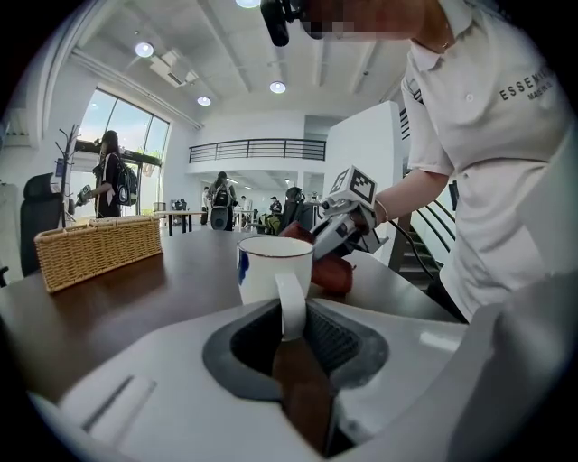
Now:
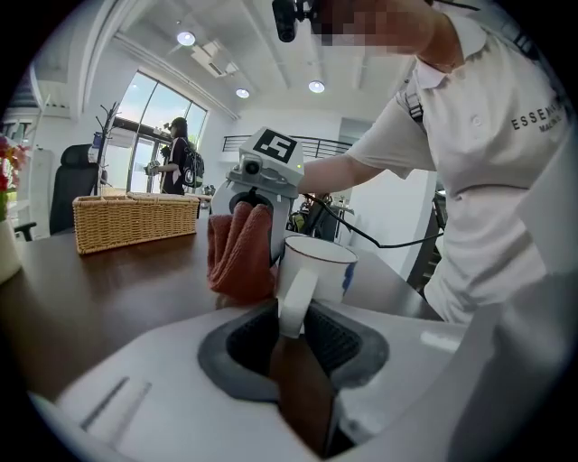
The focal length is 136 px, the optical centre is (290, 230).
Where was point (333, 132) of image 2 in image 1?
[298, 130]
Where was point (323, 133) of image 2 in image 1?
[288, 132]
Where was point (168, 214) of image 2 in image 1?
[130, 237]
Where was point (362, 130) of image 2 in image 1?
[327, 125]
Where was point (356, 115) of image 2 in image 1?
[319, 112]
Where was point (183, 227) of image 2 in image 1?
[148, 249]
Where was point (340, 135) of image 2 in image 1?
[305, 133]
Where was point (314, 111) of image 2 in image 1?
[277, 112]
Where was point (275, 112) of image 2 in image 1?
[238, 117]
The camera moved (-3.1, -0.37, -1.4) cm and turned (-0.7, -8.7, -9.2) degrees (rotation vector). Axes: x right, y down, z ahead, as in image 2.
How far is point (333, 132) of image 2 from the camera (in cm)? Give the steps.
In image 1: (298, 130)
Lens distortion: too large to triangulate
Estimated depth: about 436.7 cm
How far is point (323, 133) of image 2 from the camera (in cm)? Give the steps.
In image 1: (288, 132)
Lens distortion: too large to triangulate
Estimated depth: about 446.1 cm
